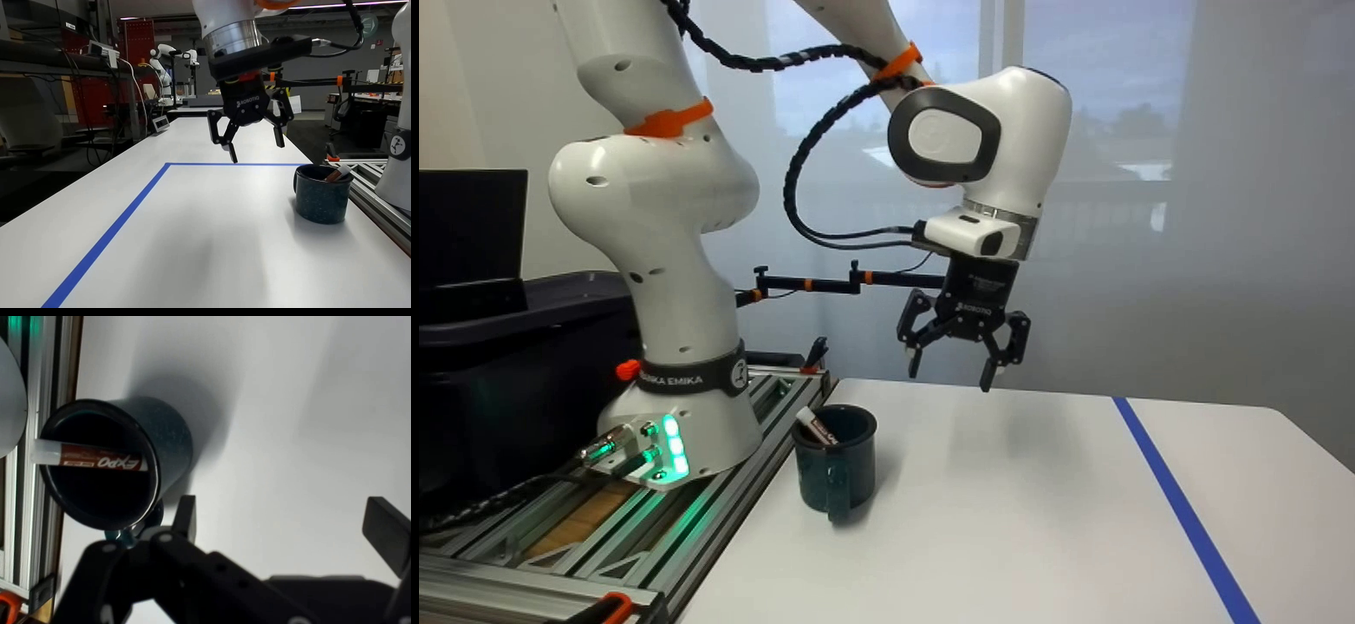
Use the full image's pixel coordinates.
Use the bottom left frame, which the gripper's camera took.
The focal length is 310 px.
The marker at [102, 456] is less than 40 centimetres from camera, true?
Yes.
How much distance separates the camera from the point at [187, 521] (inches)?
5
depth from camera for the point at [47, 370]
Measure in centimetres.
30
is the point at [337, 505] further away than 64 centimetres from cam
No.
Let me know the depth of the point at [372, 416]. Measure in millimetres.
260
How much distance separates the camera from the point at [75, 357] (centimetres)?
32
